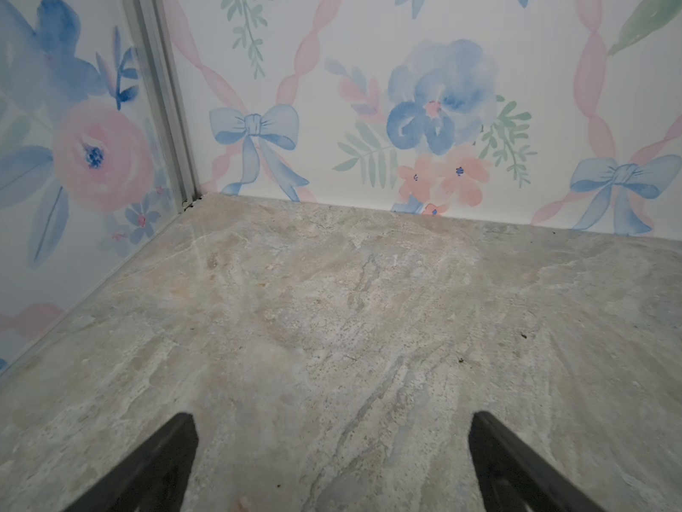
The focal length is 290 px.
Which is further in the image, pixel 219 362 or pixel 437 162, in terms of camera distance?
pixel 437 162

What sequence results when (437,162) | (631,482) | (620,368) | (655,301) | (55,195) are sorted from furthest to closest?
1. (437,162)
2. (655,301)
3. (55,195)
4. (620,368)
5. (631,482)

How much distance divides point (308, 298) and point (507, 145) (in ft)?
1.228

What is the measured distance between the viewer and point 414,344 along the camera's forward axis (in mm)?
256

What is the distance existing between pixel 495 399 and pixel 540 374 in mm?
54

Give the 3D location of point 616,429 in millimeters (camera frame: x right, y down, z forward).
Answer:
(199, 117, 209)

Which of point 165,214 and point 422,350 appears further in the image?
point 165,214

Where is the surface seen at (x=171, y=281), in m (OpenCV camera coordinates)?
(-0.179, 0.026, 0.297)

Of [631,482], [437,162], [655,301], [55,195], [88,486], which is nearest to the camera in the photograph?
[88,486]

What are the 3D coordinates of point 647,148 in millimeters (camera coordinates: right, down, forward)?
(442, -145, 426)

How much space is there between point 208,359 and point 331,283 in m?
0.138

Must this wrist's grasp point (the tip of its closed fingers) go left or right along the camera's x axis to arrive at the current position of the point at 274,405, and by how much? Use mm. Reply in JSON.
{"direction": "left", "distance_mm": 46}

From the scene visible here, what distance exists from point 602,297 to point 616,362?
0.098m

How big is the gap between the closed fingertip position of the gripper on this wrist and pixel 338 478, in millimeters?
107

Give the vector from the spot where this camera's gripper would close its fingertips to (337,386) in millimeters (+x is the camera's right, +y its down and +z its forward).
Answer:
(-1, 42, 124)

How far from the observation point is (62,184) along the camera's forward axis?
0.994ft

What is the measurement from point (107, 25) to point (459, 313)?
51.0 centimetres

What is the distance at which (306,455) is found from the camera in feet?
0.591

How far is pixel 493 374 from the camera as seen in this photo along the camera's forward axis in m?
0.237

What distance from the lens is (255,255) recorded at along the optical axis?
34.4 cm

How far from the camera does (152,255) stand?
0.328 m

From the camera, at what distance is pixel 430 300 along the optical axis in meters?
0.303

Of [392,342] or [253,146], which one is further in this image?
[253,146]

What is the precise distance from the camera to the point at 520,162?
1.476ft

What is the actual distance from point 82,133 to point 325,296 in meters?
0.326

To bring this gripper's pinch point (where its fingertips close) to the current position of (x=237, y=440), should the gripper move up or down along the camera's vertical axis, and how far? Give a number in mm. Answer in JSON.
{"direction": "down", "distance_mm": 61}

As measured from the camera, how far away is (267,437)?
18.6 centimetres
